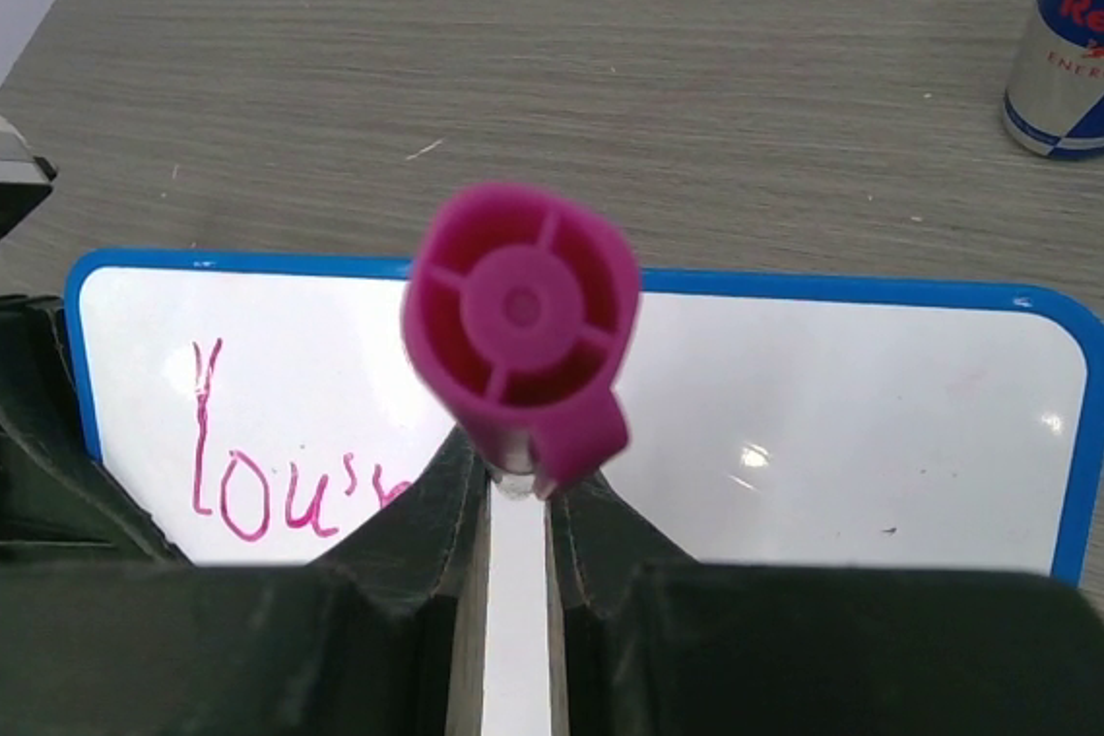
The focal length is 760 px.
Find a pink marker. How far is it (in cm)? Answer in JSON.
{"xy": [526, 284], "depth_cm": 5.9}
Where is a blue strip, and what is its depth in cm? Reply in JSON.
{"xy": [984, 296], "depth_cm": 17.4}
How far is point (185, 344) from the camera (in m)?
0.25
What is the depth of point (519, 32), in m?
0.44
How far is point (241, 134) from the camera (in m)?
0.48
